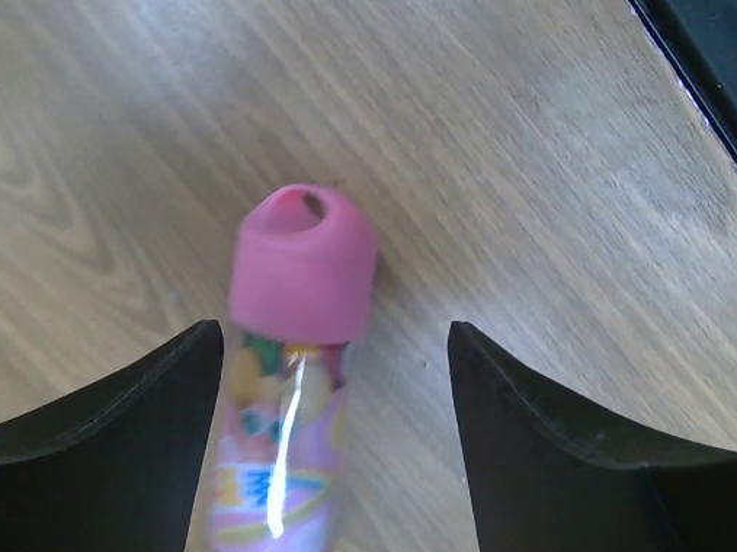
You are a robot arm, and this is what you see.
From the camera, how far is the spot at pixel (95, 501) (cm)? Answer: 7.9 cm.
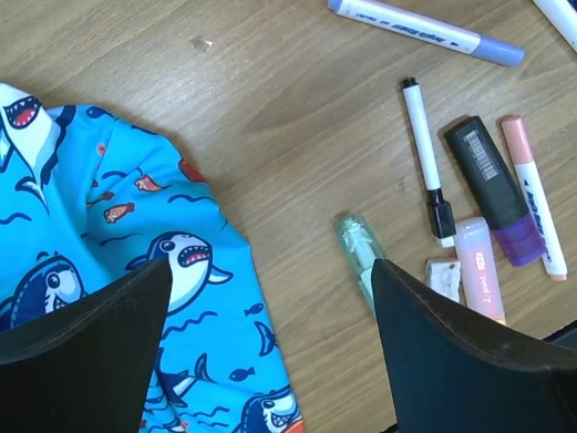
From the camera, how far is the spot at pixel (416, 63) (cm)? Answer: 26.6 cm.
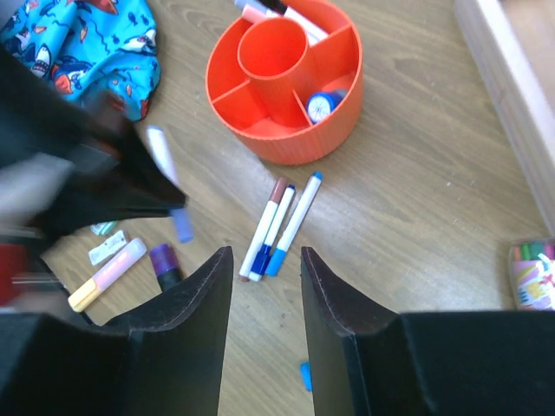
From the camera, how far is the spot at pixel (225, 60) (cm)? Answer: 34.5 cm.
